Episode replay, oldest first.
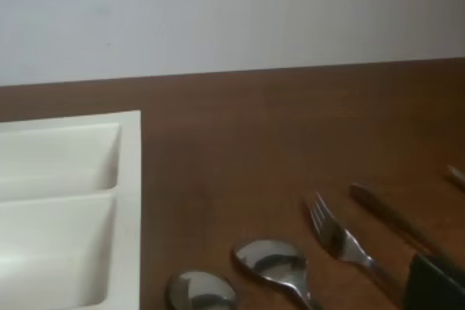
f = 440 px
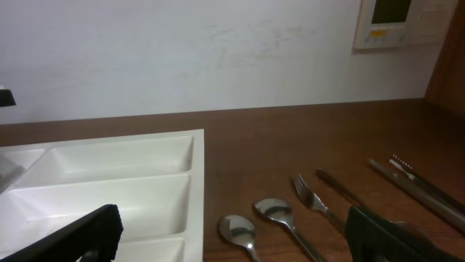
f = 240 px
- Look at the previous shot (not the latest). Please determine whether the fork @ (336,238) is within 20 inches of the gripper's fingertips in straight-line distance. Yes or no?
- Yes
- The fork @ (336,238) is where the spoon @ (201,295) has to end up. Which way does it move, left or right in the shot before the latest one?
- Right
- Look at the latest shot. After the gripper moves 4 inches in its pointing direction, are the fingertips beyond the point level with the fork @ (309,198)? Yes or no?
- No
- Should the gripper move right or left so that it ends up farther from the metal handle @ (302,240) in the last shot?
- Left
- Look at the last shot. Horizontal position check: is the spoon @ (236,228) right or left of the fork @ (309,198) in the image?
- Left
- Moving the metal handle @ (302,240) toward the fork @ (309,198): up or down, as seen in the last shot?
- Up
